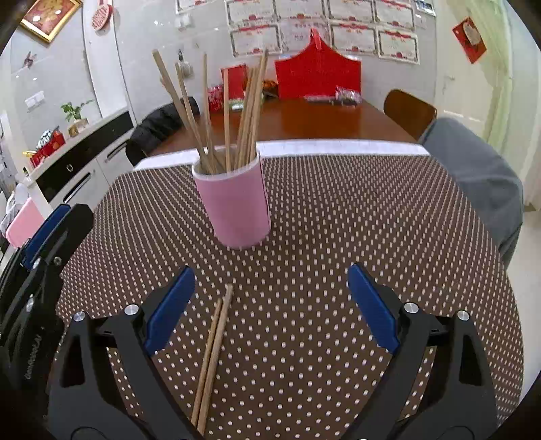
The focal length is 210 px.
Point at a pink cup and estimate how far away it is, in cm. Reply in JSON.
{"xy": [233, 197], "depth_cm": 21.6}
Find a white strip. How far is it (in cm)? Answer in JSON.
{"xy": [301, 147], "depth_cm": 46.4}
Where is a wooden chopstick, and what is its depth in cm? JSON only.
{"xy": [209, 382], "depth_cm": 13.9}
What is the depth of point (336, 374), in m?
0.139
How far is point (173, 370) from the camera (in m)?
0.149
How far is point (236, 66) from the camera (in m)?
0.870
